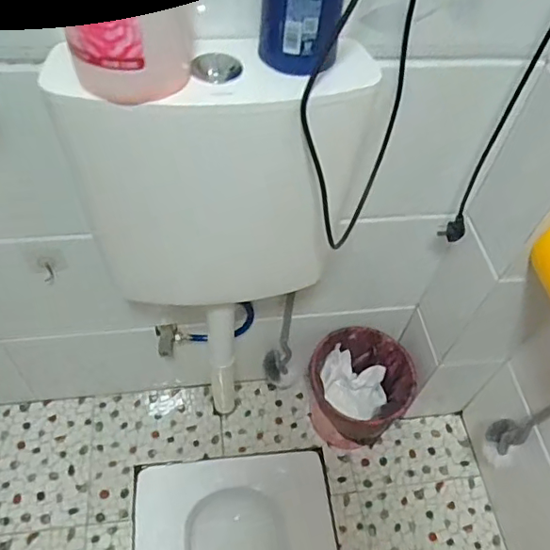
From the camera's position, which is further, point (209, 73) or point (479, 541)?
point (479, 541)

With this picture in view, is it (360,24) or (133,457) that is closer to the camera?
(360,24)

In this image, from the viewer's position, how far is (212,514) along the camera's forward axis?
47.97 inches

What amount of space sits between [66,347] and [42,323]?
0.240 meters

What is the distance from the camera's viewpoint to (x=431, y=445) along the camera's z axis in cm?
130.2

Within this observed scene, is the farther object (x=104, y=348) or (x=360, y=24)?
(x=104, y=348)

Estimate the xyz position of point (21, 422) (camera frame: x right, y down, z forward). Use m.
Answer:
(-0.585, 0.340, 1.263)

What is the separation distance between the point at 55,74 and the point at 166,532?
3.192 ft

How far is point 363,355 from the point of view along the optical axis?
1.244 m

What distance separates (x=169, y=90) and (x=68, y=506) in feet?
3.190

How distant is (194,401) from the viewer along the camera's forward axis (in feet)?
4.380

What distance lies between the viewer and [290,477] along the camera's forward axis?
4.069ft

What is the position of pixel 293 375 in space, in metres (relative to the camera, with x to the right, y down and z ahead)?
(0.043, 0.235, 1.283)

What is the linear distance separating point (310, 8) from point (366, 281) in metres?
0.783

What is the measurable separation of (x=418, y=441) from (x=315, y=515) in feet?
0.996

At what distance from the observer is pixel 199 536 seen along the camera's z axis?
1.193m

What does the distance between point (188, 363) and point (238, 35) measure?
88.0cm

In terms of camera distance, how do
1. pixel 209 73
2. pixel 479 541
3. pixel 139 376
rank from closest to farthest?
pixel 209 73 < pixel 479 541 < pixel 139 376

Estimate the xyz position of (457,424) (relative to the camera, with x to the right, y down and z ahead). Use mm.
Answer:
(444, 364, 1334)

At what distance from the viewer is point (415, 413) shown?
1.339m

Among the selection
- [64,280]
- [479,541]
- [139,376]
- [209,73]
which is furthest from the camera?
[139,376]

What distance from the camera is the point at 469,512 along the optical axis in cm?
122.2

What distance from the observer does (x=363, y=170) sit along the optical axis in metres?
0.791
